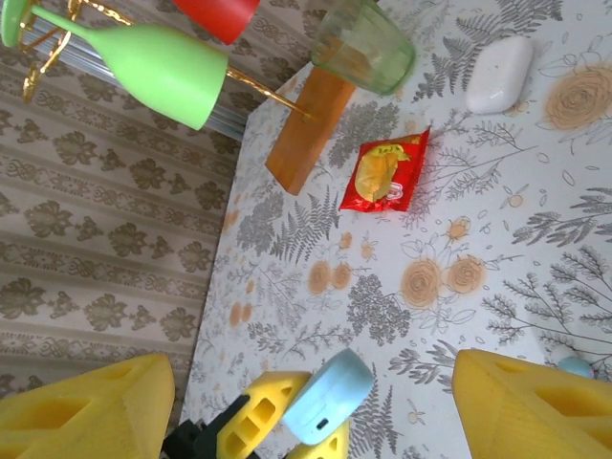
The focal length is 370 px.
<question>Does the spot at (x=544, y=371) or the spot at (x=129, y=321) sit farther from the camera?</question>
<answer>the spot at (x=129, y=321)</answer>
<question>Is it the case that the spot at (x=477, y=226) is closer to the camera than the spot at (x=303, y=222)?</question>
<answer>yes</answer>
<question>Kindly provide the distance between the spot at (x=586, y=345) and the spot at (x=102, y=433). [meters]</question>
<answer>0.241 m</answer>
<question>Identify the one closer to the camera: the spot at (x=102, y=433) or the spot at (x=4, y=261).</question>
<answer>the spot at (x=102, y=433)</answer>
